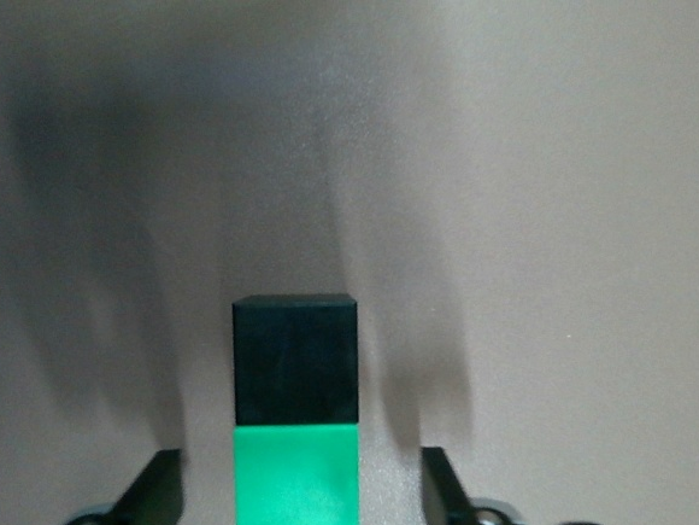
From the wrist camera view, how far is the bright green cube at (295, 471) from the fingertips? approximately 42 mm
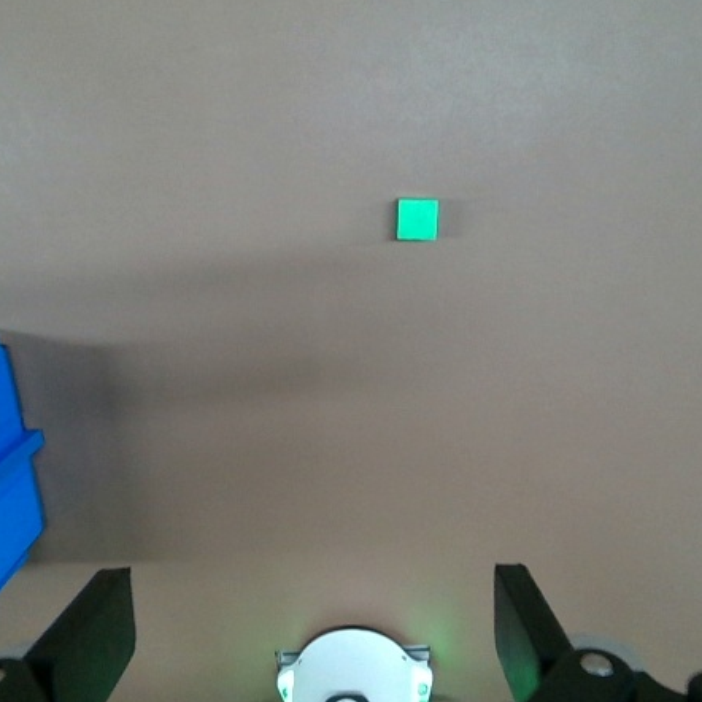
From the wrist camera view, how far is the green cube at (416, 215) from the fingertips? approximately 437 mm
